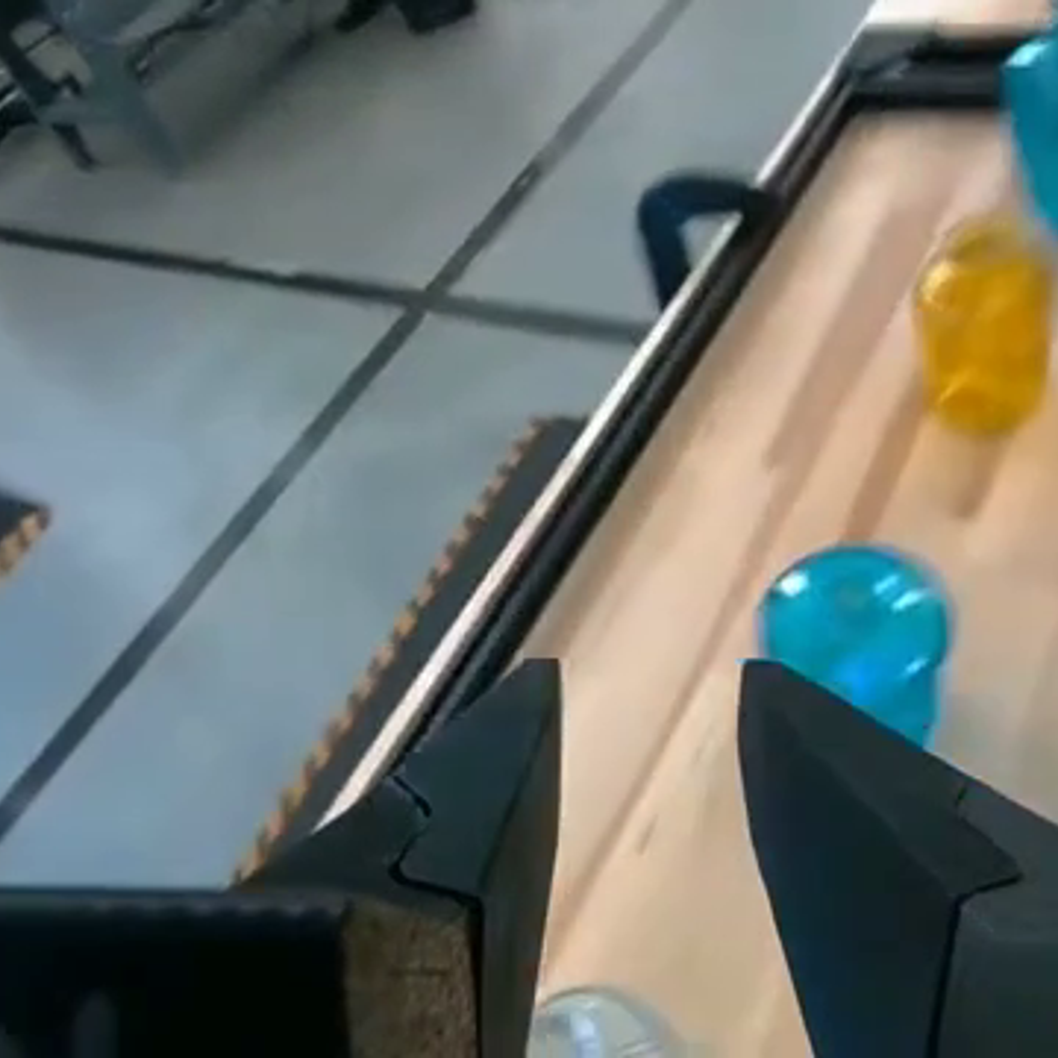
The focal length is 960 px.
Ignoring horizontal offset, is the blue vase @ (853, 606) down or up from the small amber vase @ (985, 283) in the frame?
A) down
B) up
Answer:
A
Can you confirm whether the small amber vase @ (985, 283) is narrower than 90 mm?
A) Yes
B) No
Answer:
A
